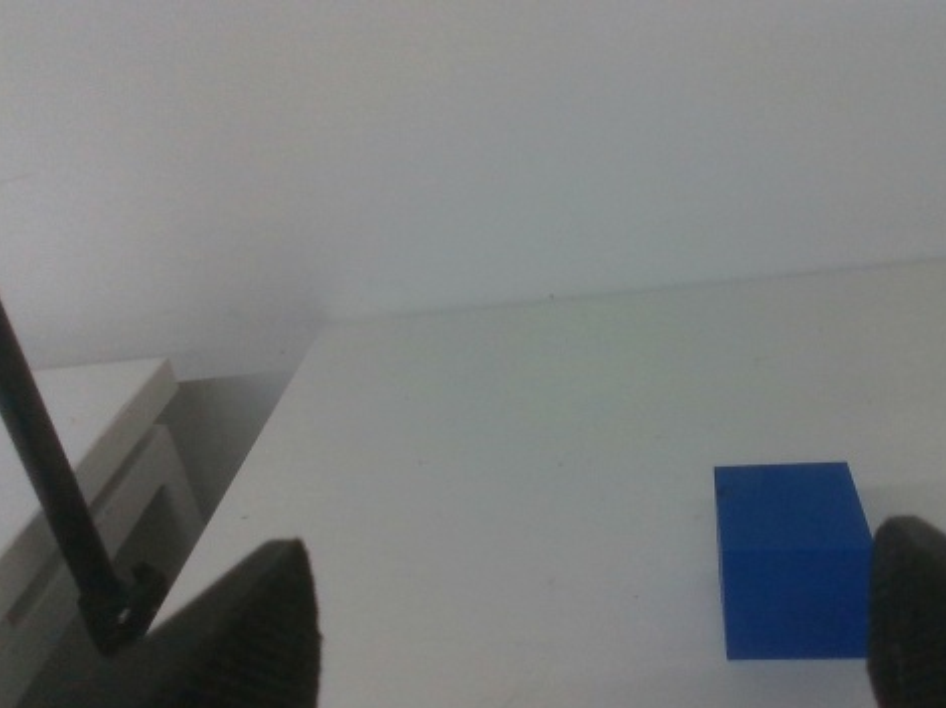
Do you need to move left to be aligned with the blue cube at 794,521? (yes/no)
no
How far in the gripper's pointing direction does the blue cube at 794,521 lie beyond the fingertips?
About 6.8 inches along the axis.
